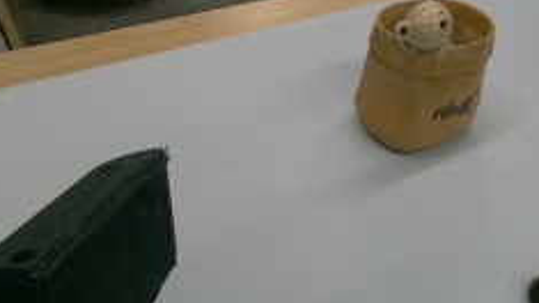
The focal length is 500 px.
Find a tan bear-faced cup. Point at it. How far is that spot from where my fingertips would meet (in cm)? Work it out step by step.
Where the fingertips would meet: pixel (382, 175), depth ≈ 11.4 cm
Tan bear-faced cup: pixel (418, 90), depth ≈ 30.0 cm
Ahead = object depth − fingertip depth = 30.0 − 11.4 = 18.6 cm
Right of the fingertips ≈ 3.7 cm
Down from the fingertips ≈ -3.8 cm
Distance = √(ahead² + right² + down²) = √(18.6² + 3.7² + (-3.8)²) = 19.3 cm
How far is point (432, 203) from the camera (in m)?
0.300
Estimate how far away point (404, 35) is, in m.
0.275
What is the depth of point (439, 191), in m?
0.307
